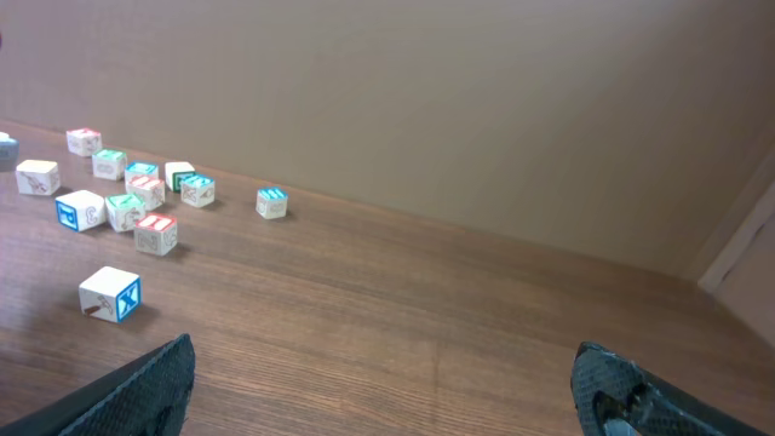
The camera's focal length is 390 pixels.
Measured at the fingertips, my distance to the pale cube at 112,290 is 29.9 cm.
